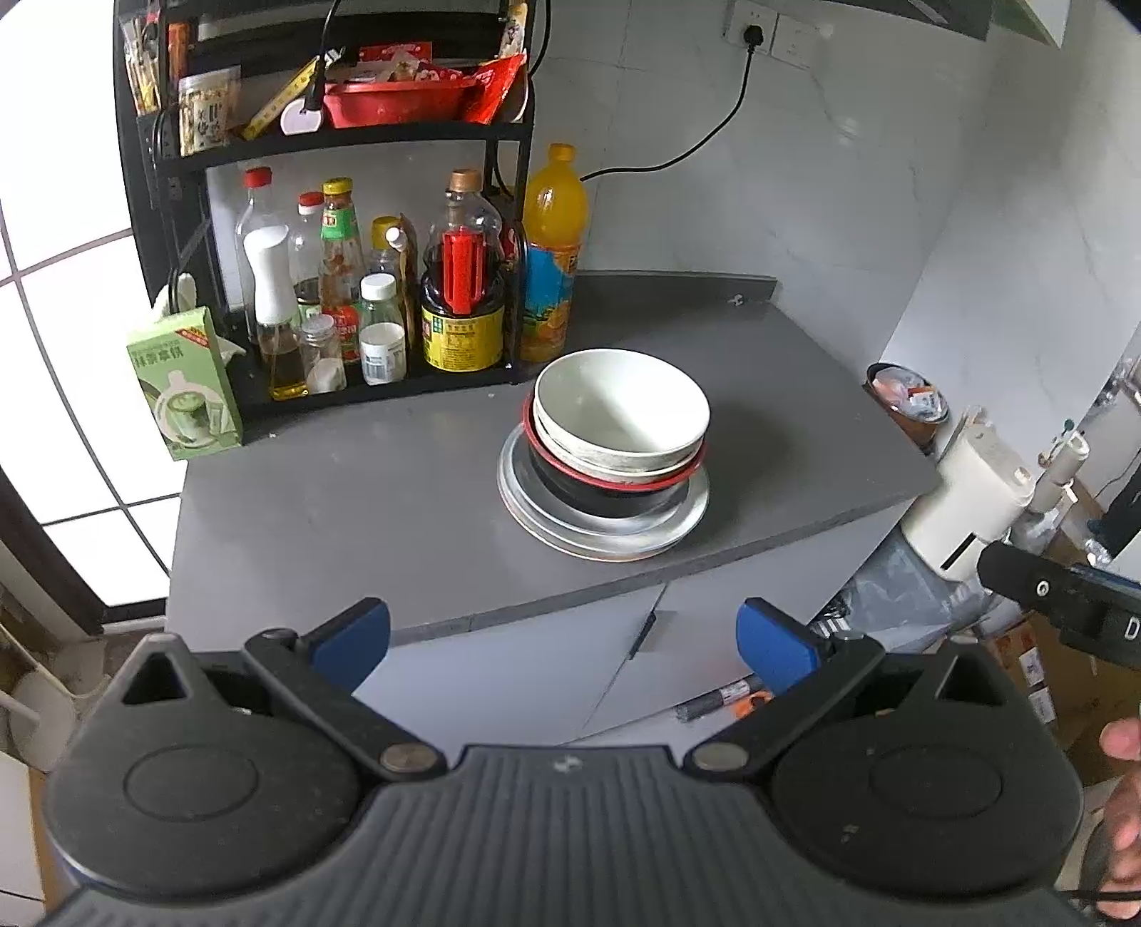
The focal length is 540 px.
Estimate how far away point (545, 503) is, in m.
0.474
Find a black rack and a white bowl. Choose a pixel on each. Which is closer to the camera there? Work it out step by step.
Black rack: pixel (168, 197), depth ≈ 36.5 cm
White bowl: pixel (624, 410), depth ≈ 52.1 cm
Comparison: 36.5 < 52.1
Closer to the camera: black rack
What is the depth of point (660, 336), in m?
0.783
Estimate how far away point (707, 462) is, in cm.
62.9
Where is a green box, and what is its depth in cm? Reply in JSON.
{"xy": [176, 359], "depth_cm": 41.8}
